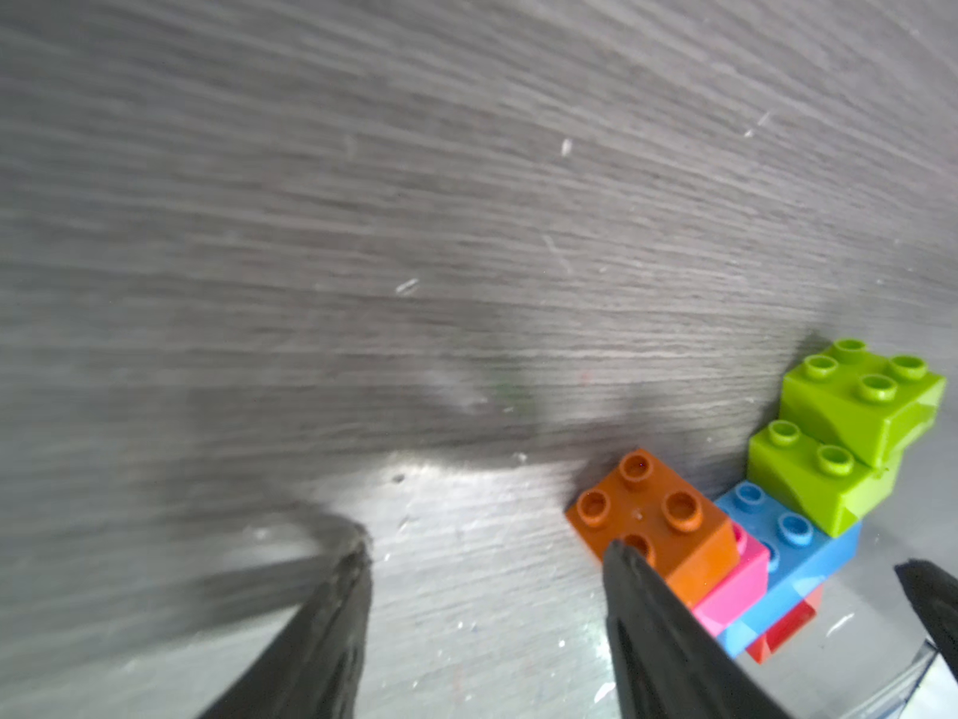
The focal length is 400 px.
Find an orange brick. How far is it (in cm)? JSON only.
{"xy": [646, 507], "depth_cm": 10.8}
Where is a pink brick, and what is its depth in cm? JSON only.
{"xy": [737, 592], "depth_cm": 10.6}
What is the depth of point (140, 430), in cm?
6.7
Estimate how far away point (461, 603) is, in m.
0.113
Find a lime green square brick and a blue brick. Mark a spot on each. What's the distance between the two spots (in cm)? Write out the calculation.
Lime green square brick: pixel (861, 400), depth ~ 12.5 cm
Blue brick: pixel (809, 555), depth ~ 12.5 cm
Offset in the image plane ~ 4.8 cm
Depth offset = 12.5 - 12.5 = 0.0 cm
Distance = sqrt(offset in the image plane**2 + depth offset**2) = sqrt(4.8**2 + 0.0**2) = 4.8 cm
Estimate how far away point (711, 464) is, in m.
0.142
